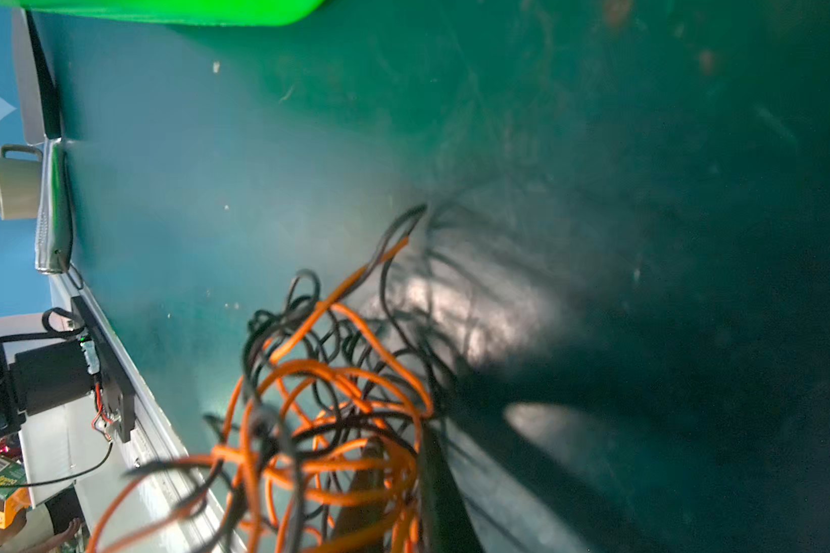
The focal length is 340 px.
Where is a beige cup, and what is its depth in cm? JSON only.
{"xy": [16, 175], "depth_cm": 38.7}
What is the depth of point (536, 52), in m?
0.08
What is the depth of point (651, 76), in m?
0.07
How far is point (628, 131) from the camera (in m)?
0.07
